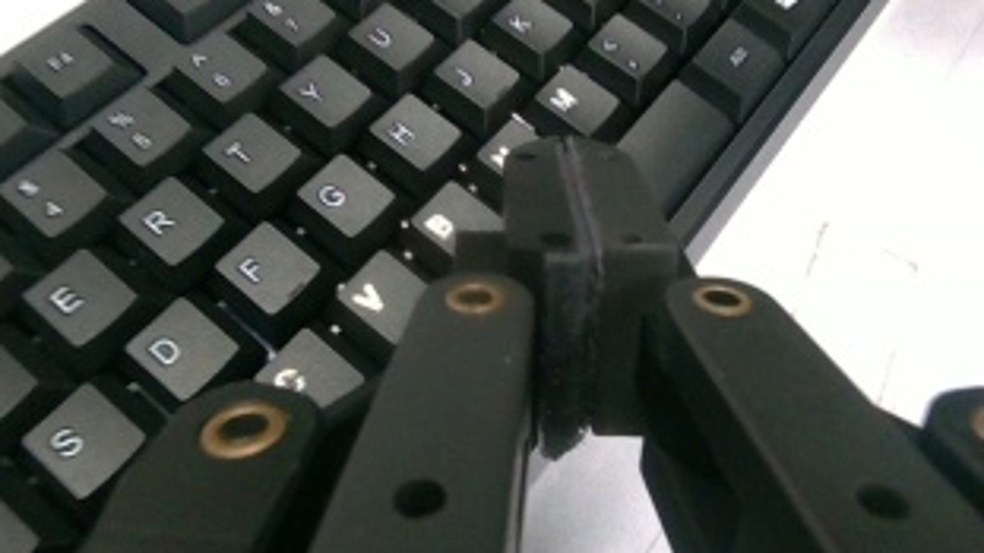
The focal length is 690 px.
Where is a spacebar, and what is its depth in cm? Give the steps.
Position in the image: (678, 137)
Edges: (639, 118), (705, 172)
Size in the image = √((705 - 639)² + (172 - 118)²) = 85 px
Physical size ≈ 1.8 cm
Depth = focal length · physical size / size in the image = 690 · 1.8 / 85 = 14.6 cm
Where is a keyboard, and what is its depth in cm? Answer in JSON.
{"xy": [156, 219], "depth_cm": 12.0}
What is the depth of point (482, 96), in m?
0.138
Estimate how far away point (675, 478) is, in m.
0.080
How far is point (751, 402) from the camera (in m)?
0.063
